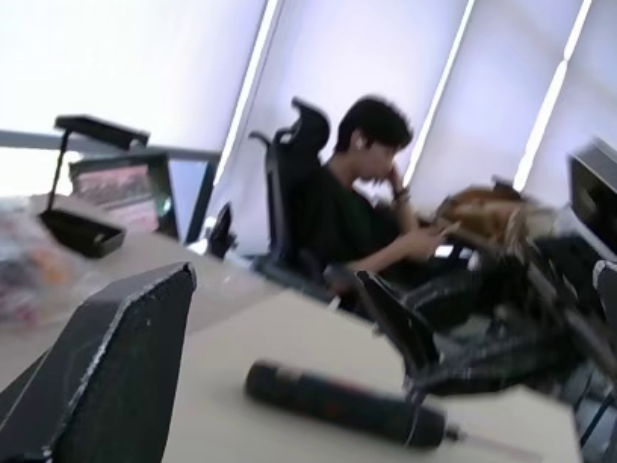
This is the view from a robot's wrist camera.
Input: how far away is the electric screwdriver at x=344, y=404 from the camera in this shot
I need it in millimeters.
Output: 483 millimeters
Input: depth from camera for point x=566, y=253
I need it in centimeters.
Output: 24.8 centimeters
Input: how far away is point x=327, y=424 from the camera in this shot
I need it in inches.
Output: 19.7 inches
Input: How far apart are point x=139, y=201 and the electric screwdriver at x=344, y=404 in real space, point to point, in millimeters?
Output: 685 millimeters
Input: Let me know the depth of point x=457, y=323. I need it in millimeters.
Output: 271 millimeters
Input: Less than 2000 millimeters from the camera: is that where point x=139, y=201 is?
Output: yes
